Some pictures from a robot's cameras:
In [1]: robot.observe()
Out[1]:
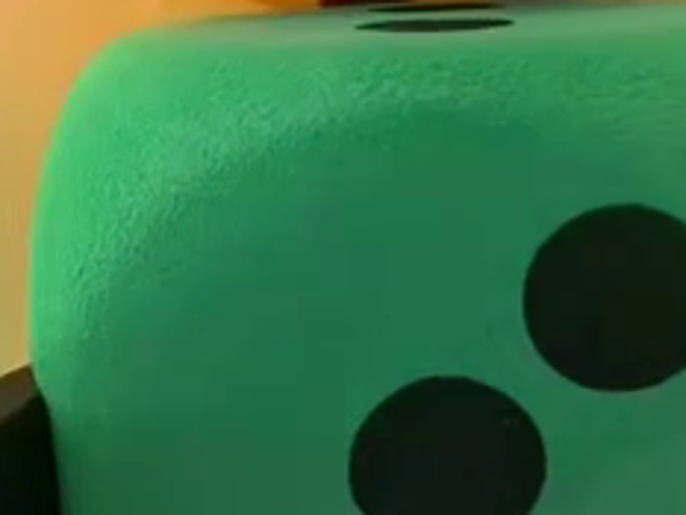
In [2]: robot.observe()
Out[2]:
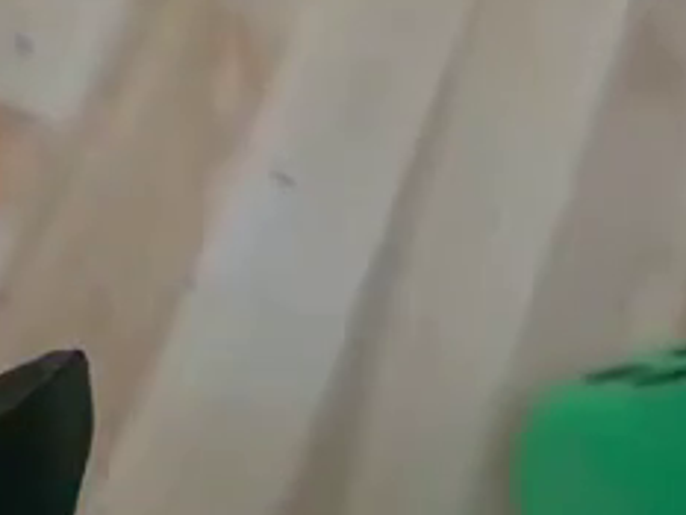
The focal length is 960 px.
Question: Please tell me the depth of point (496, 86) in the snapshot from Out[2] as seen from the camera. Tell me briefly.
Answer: Roughly 27.5cm.

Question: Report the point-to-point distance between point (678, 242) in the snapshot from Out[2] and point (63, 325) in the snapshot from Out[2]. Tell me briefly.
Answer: Looks like 17.7cm.

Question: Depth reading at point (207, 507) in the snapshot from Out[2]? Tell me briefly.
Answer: 24.4cm or so.

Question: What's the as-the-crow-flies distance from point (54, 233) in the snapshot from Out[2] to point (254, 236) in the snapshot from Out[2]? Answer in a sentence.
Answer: I'd say 5.1cm.

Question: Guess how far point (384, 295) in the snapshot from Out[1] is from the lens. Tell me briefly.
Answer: Around 8.2cm.

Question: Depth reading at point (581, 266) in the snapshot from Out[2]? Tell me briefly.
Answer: Approximately 27.5cm.

